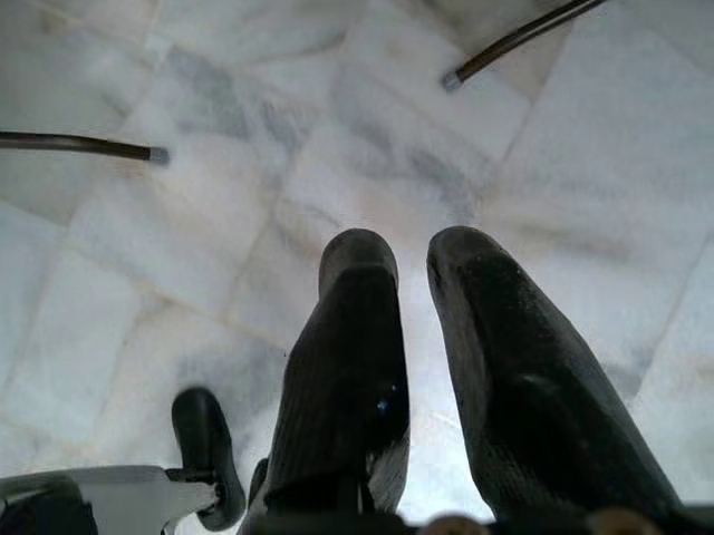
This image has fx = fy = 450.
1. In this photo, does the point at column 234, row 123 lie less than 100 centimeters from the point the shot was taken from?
Yep.
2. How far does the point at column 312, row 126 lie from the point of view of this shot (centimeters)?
69.5 centimeters.
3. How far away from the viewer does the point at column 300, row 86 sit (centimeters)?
70.2 centimeters.
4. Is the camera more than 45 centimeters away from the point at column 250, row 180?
Yep.
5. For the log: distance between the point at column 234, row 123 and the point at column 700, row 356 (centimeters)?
80.0 centimeters.
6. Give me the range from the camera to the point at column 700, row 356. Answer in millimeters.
676 millimeters.
